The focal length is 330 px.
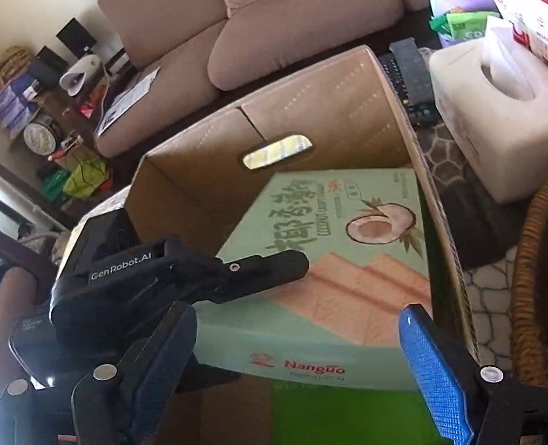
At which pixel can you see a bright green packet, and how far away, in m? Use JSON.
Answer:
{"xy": [348, 420], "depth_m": 0.229}

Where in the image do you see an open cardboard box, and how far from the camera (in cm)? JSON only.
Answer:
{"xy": [337, 96], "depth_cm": 28.6}

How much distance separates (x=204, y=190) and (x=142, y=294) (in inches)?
10.61

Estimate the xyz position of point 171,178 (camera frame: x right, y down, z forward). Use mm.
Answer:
(-123, -52, 385)

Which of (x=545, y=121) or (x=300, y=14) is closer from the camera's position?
(x=545, y=121)

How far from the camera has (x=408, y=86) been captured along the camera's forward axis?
38.8 cm

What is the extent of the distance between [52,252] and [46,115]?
2.787 feet

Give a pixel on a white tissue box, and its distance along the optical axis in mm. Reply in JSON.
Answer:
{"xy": [499, 118], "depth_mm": 221}

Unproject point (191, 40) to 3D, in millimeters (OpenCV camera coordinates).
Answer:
(-377, -805, 1291)

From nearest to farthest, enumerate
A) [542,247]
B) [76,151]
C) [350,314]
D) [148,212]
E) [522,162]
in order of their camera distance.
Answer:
[350,314]
[542,247]
[522,162]
[148,212]
[76,151]

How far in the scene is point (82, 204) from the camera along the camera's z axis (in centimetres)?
163.5

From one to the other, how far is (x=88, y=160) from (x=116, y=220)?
145.9cm

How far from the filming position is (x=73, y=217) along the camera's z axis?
5.096 ft

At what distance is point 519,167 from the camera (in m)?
0.216

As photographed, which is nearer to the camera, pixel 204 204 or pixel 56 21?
pixel 204 204

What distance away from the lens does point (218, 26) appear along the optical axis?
4.112 ft

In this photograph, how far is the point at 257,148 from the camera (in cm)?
34.5

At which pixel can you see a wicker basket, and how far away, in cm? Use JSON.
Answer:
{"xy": [532, 291], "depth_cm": 16.6}

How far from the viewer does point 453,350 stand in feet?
0.262

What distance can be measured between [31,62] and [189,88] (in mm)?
1422

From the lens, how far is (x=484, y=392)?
0.062m
